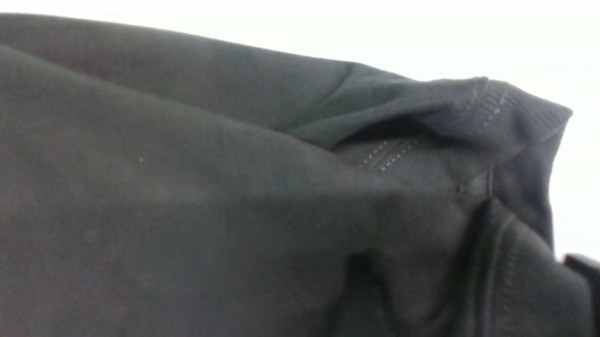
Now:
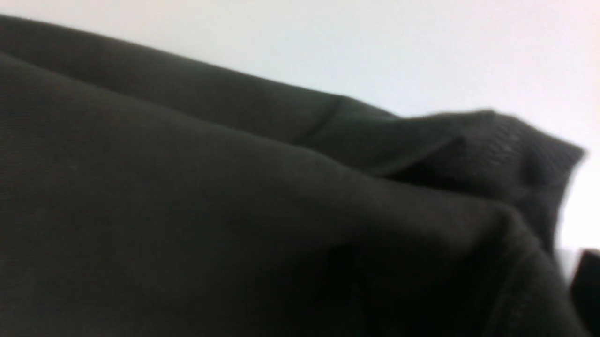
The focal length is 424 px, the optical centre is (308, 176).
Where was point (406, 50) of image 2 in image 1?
out of view
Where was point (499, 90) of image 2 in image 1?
out of view
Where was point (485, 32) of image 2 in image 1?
out of view
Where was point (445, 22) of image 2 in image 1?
out of view
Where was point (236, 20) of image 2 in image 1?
out of view
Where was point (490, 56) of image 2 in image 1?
out of view
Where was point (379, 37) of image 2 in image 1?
out of view
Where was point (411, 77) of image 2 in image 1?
out of view
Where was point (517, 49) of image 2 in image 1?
out of view
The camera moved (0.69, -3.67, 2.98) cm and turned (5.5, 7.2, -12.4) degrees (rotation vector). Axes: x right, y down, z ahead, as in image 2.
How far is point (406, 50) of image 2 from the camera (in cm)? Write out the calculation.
Same point in image 1: out of view, so can't triangulate
Estimated depth ≈ 12.1 cm
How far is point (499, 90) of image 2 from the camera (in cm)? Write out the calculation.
Same point in image 1: out of view, so can't triangulate
Estimated depth ≈ 12.0 cm
